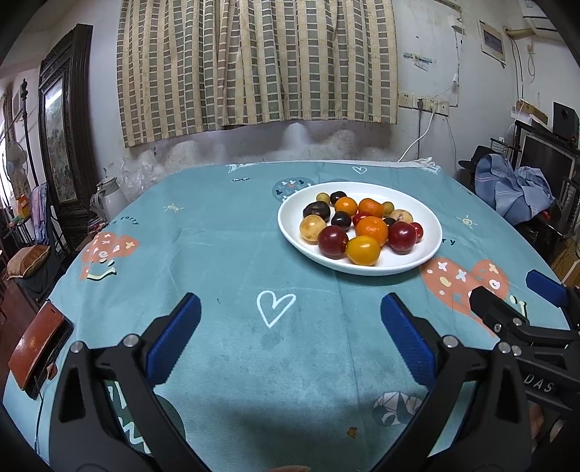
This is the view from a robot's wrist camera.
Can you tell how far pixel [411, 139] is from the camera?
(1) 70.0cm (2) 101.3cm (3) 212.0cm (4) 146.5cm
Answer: (2) 101.3cm
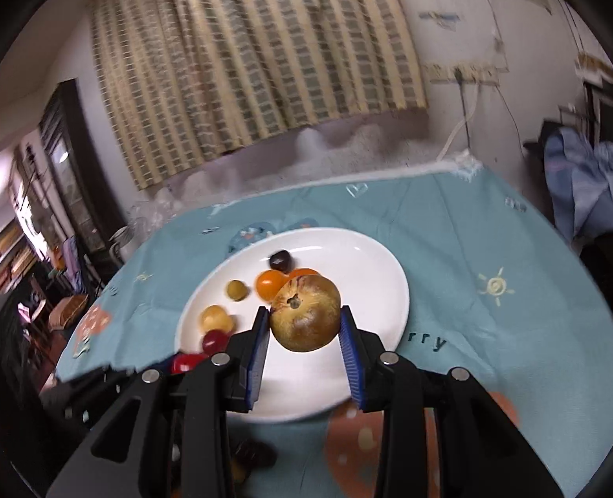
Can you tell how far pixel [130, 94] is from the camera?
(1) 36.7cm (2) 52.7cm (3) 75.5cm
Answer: (3) 75.5cm
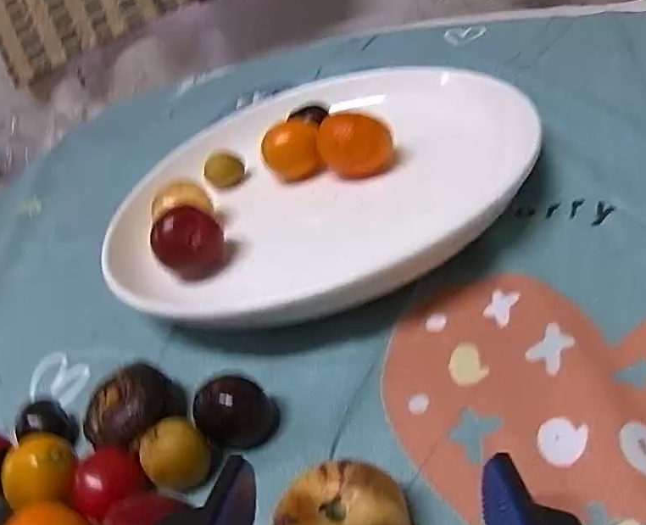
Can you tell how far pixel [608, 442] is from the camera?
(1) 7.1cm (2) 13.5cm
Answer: (2) 13.5cm
